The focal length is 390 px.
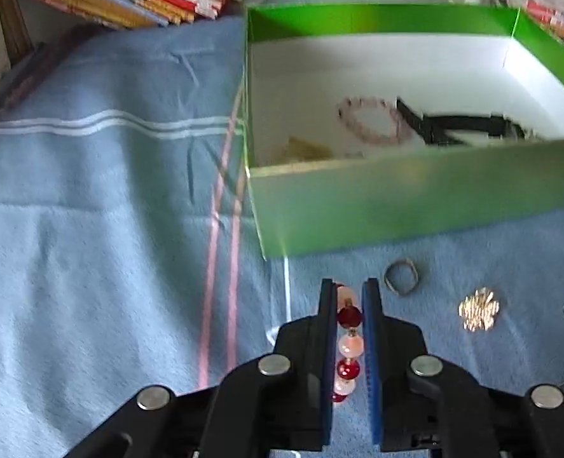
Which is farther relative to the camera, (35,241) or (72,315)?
(35,241)

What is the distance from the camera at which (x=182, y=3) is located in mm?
427

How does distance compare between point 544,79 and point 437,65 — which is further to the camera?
point 437,65

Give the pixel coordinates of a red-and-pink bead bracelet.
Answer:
(348, 342)

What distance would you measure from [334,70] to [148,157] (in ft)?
0.633

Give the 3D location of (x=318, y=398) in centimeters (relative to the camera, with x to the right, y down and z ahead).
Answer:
(0.6, 3.4, 7.3)

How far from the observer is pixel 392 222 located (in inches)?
8.54

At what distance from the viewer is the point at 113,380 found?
0.195m

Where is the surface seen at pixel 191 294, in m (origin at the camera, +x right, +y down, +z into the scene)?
(-0.054, 0.039, 0.225)

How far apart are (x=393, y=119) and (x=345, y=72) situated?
88 millimetres

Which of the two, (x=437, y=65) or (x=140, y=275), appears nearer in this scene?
(x=140, y=275)

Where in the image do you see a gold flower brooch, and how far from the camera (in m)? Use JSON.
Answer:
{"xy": [479, 309], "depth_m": 0.189}

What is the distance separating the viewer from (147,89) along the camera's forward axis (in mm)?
365

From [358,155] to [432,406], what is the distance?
0.232 meters

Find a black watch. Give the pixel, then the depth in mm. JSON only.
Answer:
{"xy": [458, 122], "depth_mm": 277}

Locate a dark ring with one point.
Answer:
(402, 277)

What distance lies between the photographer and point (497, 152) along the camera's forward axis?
178 millimetres

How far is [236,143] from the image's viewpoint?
0.301 m

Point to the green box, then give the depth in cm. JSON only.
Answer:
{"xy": [429, 201], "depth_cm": 20.4}

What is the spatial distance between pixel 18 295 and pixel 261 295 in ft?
0.585

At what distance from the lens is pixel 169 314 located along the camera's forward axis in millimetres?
217

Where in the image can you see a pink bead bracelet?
(375,119)

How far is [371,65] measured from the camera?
35.0 centimetres
